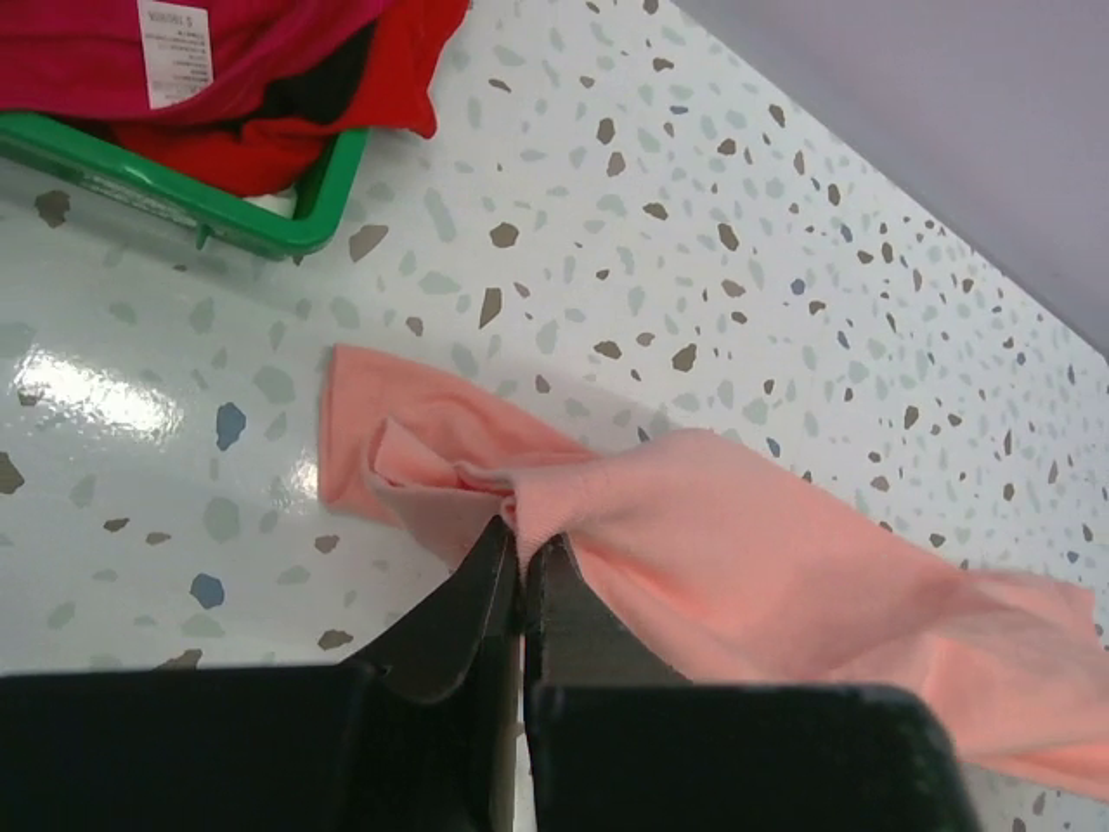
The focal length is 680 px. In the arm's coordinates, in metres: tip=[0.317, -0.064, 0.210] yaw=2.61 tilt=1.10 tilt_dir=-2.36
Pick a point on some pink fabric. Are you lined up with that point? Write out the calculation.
Pink fabric: at (71, 52)
Going straight down, the gripper lands at: (353, 544)
Offset right in the picture: about -0.124 m
Offset up in the picture: about 0.177 m
Picture right, in the arm's axes = (cos(yaw), sin(yaw)) = (cos(2.61), sin(2.61)) = (-0.862, 0.507)
Picture up, in the arm's axes = (-sin(yaw), cos(yaw)) = (-0.507, -0.862)
Move = offset right * picture right + offset up * picture up = -0.124 * (-0.862, 0.507) + 0.177 * (-0.507, -0.862) = (0.017, -0.215) m
New position = tip + move = (0.317, -0.064) + (0.017, -0.215) = (0.334, -0.279) m
Distance to move = sqrt(0.017^2 + (-0.215)^2) = 0.216 m
Lined up (within 0.02 m)? 0.216 >= 0.02, so no
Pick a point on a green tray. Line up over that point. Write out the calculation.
Green tray: at (40, 143)
Going straight down, the gripper lands at: (353, 544)
Offset right in the picture: about -0.127 m
Offset up in the picture: about 0.137 m
Picture right, in the arm's axes = (cos(yaw), sin(yaw)) = (cos(2.61), sin(2.61)) = (-0.862, 0.507)
Picture up, in the arm's axes = (-sin(yaw), cos(yaw)) = (-0.507, -0.862)
Move = offset right * picture right + offset up * picture up = -0.127 * (-0.862, 0.507) + 0.137 * (-0.507, -0.862) = (0.040, -0.182) m
New position = tip + move = (0.317, -0.064) + (0.040, -0.182) = (0.357, -0.246) m
Distance to move = sqrt(0.040^2 + (-0.182)^2) = 0.186 m
Lined up already (within 0.02 m)? 0.186 >= 0.02, so no
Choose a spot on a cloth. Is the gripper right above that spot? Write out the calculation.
Cloth: at (260, 156)
Going straight down, the gripper lands at: (353, 544)
Offset right in the picture: about -0.057 m
Offset up in the picture: about 0.160 m
Picture right, in the arm's axes = (cos(yaw), sin(yaw)) = (cos(2.61), sin(2.61)) = (-0.862, 0.507)
Picture up, in the arm's axes = (-sin(yaw), cos(yaw)) = (-0.507, -0.862)
Move = offset right * picture right + offset up * picture up = -0.057 * (-0.862, 0.507) + 0.160 * (-0.507, -0.862) = (-0.032, -0.167) m
New position = tip + move = (0.317, -0.064) + (-0.032, -0.167) = (0.285, -0.231) m
Distance to move = sqrt((-0.032)^2 + (-0.167)^2) = 0.170 m
Lined up (within 0.02 m)? 0.170 >= 0.02, so no
